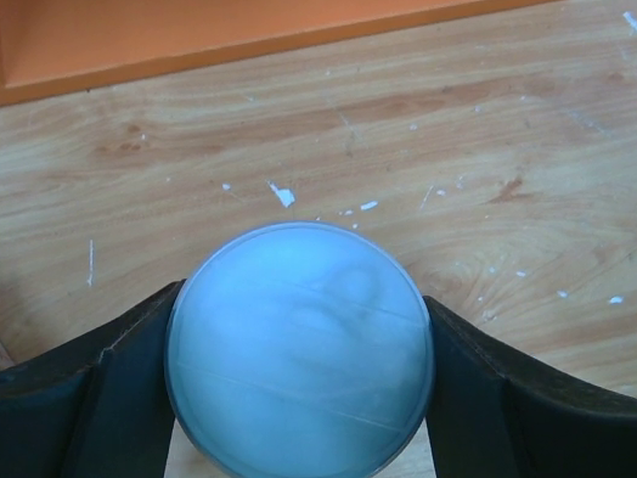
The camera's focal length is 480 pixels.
* **nearer the camera, point column 236, row 105 or point column 569, row 349:** point column 569, row 349
* **distance to point column 220, row 341 minus distance to point column 88, row 366 (m):** 0.030
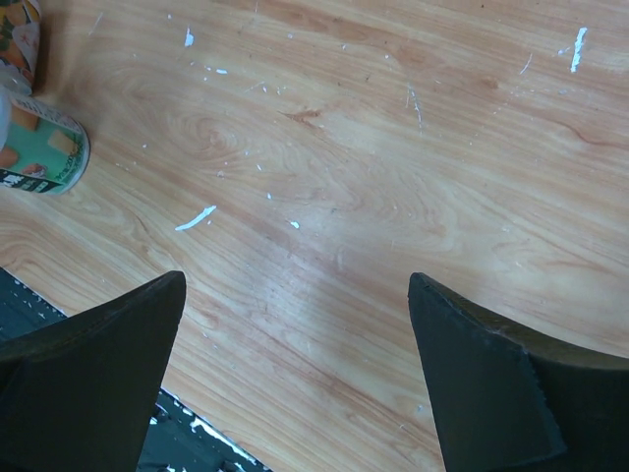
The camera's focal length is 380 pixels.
* **nearer the camera, point column 457, row 309 or point column 479, row 79:** point column 457, row 309
* **distance to point column 65, row 170 minus distance to point column 129, row 409 (m):** 0.172
